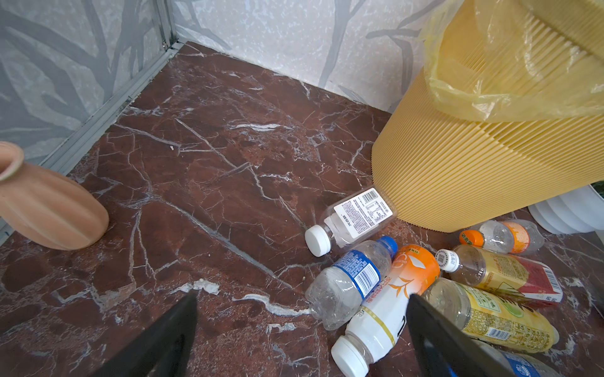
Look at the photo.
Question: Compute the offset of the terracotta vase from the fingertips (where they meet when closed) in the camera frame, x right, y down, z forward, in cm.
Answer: [-22.3, -3.4, 9.4]

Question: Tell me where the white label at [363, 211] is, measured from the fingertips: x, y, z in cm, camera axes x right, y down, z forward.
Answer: [10.1, -1.6, 24.2]

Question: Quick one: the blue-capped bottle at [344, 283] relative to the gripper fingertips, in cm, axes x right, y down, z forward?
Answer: [5.4, 5.7, 16.2]

